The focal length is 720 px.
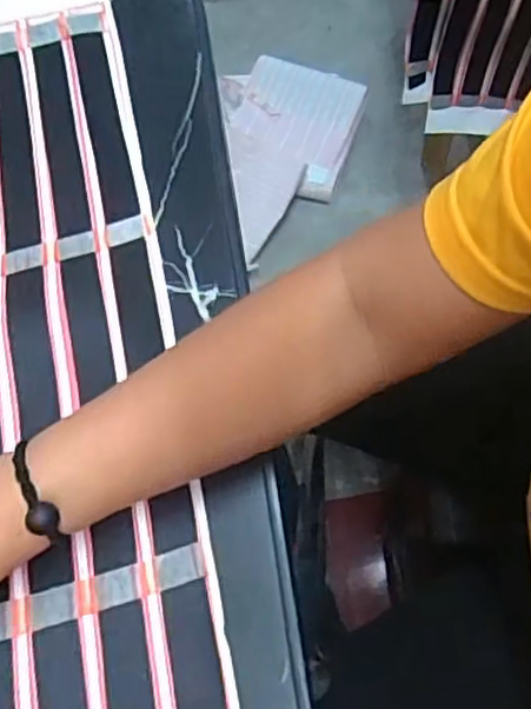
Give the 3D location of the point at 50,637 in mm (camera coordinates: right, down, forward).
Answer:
(-112, 148, 437)

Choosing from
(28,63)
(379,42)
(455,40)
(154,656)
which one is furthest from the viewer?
(379,42)

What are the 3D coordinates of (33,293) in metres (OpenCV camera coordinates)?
(-0.151, -0.044, 0.505)

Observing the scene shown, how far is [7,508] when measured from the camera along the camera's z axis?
37.8cm

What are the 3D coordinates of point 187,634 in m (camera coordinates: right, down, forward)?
(-0.038, 0.147, 0.426)

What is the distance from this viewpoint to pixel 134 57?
0.580 meters

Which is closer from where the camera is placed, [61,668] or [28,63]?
[61,668]

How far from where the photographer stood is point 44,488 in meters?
0.380

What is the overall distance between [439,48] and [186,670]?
69.2 cm

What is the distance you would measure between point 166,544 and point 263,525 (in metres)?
0.055

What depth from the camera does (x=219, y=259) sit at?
0.504 metres

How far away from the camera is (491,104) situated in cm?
86.2

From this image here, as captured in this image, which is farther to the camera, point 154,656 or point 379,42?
point 379,42

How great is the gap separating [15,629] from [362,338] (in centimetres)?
24.6

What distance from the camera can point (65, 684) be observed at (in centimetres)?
42.8

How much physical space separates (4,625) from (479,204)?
1.119 ft

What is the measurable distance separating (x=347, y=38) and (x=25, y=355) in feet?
3.912

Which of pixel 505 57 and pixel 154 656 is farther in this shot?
pixel 505 57

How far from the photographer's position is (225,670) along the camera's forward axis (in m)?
0.416

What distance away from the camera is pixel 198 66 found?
568 millimetres

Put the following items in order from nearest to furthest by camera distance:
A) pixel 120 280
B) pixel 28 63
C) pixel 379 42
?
pixel 120 280, pixel 28 63, pixel 379 42

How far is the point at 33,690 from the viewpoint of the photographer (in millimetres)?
429

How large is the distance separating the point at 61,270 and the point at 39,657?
23.0 cm
